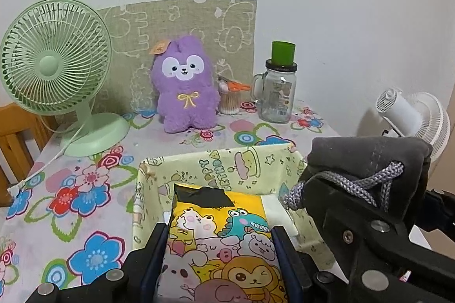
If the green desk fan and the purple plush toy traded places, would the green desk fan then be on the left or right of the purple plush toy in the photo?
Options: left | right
right
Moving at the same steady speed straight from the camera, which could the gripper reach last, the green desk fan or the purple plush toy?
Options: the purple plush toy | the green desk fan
the purple plush toy
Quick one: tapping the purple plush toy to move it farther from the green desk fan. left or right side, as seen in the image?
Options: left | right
left
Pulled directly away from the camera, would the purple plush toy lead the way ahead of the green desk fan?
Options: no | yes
yes
